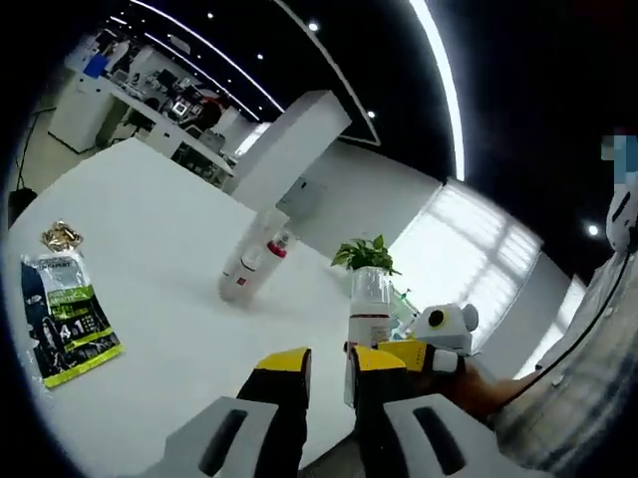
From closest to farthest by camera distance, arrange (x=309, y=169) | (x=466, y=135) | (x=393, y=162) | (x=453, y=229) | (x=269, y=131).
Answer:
(x=466, y=135), (x=453, y=229), (x=269, y=131), (x=393, y=162), (x=309, y=169)

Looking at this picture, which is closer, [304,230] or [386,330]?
[386,330]

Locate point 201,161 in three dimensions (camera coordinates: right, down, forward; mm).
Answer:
(-1746, -1240, 2324)

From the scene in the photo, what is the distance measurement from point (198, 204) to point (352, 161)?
3.300m

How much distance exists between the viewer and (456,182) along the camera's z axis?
8.240 feet

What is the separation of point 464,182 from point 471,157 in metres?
0.453

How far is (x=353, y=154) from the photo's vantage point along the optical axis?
11.544 feet

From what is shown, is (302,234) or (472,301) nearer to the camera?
(472,301)

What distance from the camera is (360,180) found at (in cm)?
324.1

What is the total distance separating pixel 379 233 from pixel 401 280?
2.323 ft

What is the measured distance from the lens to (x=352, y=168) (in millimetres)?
3400

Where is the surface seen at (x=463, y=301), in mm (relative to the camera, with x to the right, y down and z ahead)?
(1560, 574, 2040)

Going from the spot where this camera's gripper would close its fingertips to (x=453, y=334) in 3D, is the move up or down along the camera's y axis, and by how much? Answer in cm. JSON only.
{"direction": "down", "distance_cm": 4.6}

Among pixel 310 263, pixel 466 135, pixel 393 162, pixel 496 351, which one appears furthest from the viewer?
pixel 393 162

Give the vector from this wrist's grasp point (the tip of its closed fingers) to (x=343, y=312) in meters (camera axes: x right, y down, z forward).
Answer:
(0.061, 0.190, 0.688)

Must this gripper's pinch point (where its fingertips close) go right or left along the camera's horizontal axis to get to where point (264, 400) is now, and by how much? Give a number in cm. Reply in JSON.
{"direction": "left", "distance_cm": 2.1}

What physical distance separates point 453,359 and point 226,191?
9.909 feet

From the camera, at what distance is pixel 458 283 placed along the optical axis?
2136mm

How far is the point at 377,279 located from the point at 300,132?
2901mm

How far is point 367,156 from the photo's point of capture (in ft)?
11.019

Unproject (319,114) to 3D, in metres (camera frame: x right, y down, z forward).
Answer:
(-0.128, -1.917, 2.474)

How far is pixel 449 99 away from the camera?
1.249m

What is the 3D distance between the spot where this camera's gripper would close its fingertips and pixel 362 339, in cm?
4.2

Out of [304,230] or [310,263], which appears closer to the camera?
[310,263]

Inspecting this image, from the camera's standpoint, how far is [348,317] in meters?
0.808

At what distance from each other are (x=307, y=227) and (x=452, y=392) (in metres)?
3.288

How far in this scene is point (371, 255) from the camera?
1145 mm
